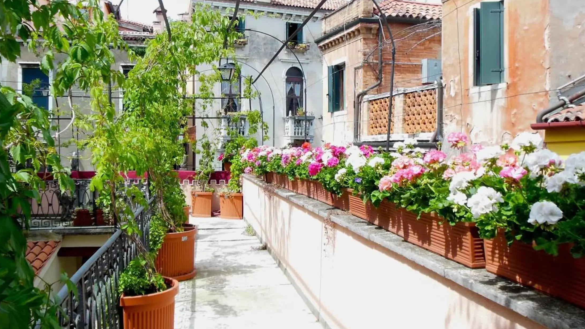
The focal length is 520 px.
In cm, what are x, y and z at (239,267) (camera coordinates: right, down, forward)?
(-87, 168, 855)

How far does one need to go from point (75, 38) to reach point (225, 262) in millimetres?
7197

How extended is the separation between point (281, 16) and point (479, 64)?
1848cm

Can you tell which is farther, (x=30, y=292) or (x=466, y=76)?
(x=466, y=76)

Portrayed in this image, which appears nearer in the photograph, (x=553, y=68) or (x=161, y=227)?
(x=161, y=227)

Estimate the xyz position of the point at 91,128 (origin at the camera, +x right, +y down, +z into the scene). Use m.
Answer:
(-1.85, -0.33, 4.71)

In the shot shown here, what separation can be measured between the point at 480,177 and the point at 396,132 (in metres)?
12.5

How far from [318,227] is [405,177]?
2.45 m

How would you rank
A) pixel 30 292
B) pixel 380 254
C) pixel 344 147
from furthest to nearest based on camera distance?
1. pixel 344 147
2. pixel 380 254
3. pixel 30 292

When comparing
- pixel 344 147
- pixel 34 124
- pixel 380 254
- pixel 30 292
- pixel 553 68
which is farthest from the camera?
pixel 553 68

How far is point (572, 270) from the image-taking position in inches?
82.2

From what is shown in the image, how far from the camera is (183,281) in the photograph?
24.9ft

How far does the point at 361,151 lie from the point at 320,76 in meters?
24.8

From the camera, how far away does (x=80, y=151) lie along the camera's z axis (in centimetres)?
1863

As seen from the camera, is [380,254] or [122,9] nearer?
[380,254]

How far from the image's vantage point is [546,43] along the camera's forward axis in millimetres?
9651

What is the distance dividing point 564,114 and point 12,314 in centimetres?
971

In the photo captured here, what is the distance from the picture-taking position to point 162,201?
24.0ft

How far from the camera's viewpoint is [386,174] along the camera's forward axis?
3.90 meters

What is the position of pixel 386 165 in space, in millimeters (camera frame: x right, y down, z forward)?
(729, 10, 4116)

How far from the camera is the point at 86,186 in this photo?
35.8ft

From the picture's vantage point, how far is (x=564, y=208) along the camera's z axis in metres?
2.00

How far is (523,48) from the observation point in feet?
33.3
